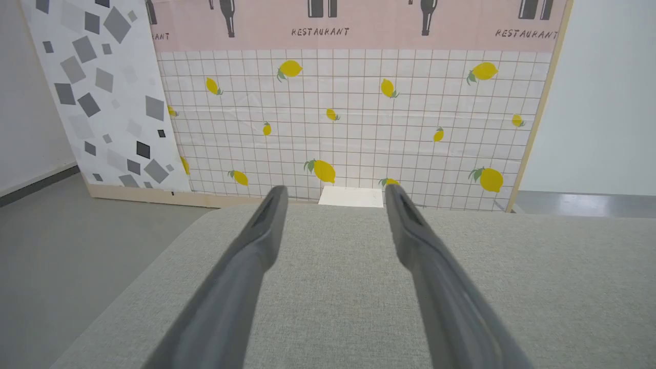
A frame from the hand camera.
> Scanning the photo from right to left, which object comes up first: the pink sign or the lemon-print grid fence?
the lemon-print grid fence
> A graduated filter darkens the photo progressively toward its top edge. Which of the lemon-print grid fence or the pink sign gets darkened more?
the pink sign
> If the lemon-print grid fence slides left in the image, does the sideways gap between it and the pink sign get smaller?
yes
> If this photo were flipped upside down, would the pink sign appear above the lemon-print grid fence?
no
